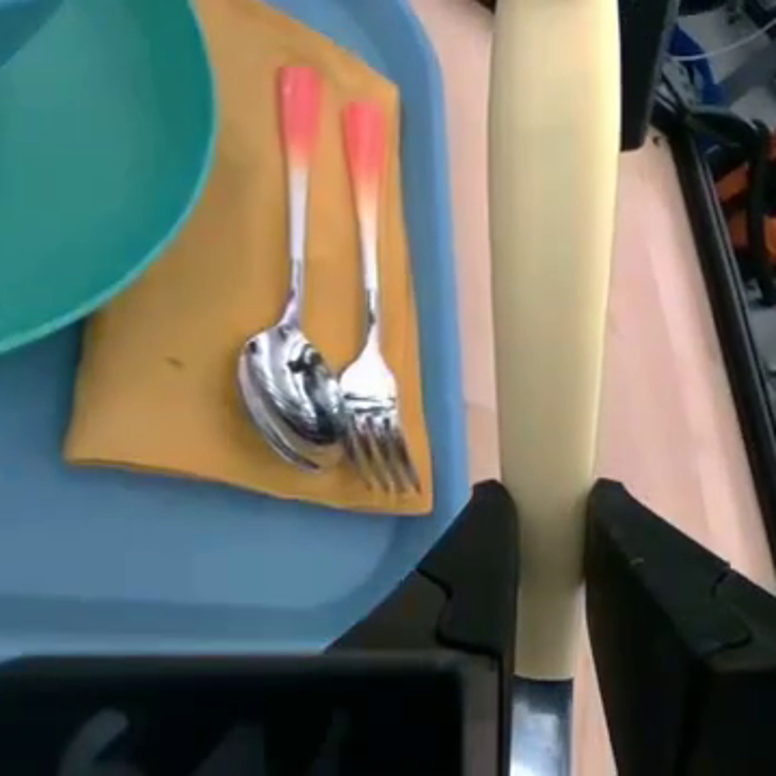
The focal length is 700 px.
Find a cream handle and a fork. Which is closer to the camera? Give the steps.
Cream handle: at (554, 52), depth ~ 9.6 cm
Fork: at (377, 450), depth ~ 25.7 cm
Compare the depths: 9.6 < 25.7
Answer: cream handle
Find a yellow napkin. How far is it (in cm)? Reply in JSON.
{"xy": [161, 420], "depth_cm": 21.5}
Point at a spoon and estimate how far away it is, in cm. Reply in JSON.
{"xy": [290, 394], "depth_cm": 23.1}
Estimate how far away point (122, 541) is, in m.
0.21
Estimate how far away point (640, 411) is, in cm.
41.4
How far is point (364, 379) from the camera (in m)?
0.27
